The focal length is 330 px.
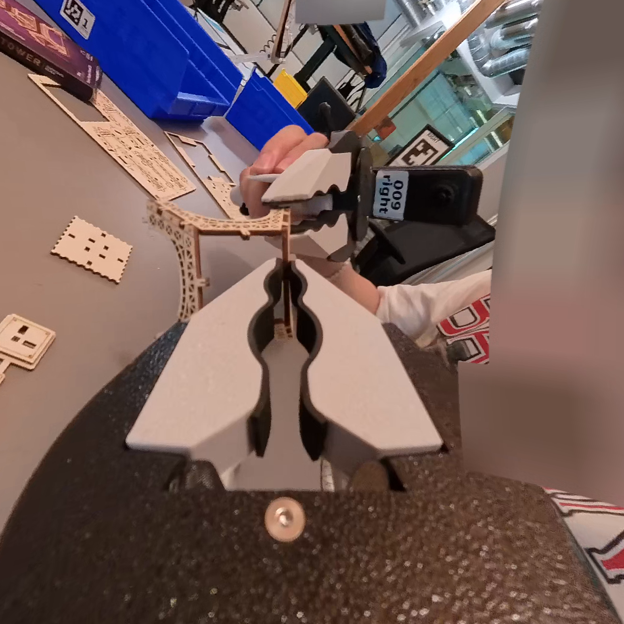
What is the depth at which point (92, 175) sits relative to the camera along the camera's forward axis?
0.28 metres

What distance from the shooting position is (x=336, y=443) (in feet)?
0.23

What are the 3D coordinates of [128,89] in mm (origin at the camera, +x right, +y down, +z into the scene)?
(-243, -294, 398)

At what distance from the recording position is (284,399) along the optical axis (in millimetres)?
312

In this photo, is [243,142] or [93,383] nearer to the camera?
[93,383]

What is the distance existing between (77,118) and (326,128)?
0.85 meters

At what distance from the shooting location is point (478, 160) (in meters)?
4.53

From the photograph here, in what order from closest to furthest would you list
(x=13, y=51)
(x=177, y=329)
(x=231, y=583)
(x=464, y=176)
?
1. (x=231, y=583)
2. (x=177, y=329)
3. (x=464, y=176)
4. (x=13, y=51)

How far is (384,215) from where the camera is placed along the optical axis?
28.8cm

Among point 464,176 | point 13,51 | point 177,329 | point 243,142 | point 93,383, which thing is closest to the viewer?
point 177,329

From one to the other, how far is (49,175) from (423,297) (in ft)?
1.39

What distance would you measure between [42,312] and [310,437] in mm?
198

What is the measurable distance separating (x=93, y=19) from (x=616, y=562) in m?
0.69

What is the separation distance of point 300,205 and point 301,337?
0.16m

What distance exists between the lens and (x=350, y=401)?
0.07 meters

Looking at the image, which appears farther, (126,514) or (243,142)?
(243,142)

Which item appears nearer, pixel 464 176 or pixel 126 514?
pixel 126 514

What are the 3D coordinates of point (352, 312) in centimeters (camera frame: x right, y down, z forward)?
(1.2, 0.0, 10.3)

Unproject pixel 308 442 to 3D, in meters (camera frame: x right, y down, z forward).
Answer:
(-0.001, 0.031, 0.080)

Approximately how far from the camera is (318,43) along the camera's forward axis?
475.8 centimetres

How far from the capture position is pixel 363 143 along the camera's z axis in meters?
4.72

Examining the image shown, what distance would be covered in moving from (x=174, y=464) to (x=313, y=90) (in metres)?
1.24

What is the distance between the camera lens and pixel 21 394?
0.16 m
